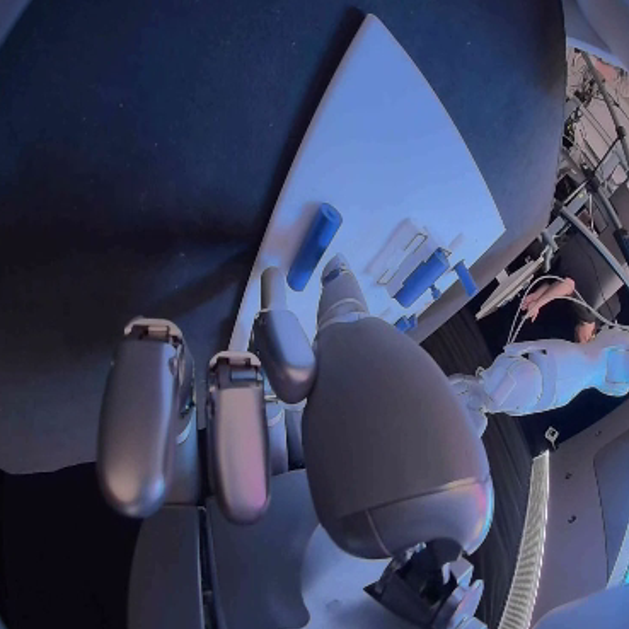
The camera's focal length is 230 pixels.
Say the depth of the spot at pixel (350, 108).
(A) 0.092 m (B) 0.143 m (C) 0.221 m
(A)
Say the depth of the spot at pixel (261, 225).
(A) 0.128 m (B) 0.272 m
(A)
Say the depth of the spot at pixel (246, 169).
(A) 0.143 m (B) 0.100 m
(B)
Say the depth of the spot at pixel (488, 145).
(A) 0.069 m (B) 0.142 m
(B)
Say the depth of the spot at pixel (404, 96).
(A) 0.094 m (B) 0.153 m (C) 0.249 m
(A)
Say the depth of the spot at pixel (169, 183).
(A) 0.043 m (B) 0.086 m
(B)
